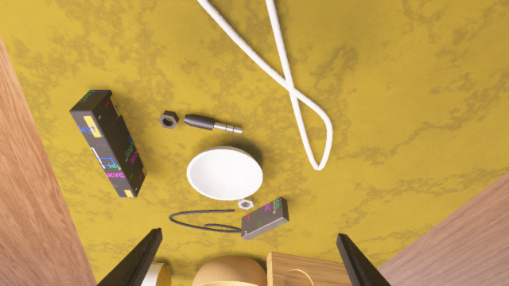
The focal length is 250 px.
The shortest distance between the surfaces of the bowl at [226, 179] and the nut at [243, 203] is 24 mm.
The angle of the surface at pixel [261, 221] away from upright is 0 deg.
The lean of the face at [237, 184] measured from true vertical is 42 deg.
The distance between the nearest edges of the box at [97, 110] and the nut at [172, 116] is 39 mm.
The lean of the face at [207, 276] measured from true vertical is 6 deg.
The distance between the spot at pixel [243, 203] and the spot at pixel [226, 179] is 55 mm.
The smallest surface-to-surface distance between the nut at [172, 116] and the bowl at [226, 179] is 36 mm.
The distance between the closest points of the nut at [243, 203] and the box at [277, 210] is 18 mm.
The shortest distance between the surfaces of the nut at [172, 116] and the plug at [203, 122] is 7 mm.
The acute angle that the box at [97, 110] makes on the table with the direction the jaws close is 88 deg.
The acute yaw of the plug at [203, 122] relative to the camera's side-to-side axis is 15 deg.
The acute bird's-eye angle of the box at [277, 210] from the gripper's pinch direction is 44 deg.
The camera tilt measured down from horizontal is 49 deg.
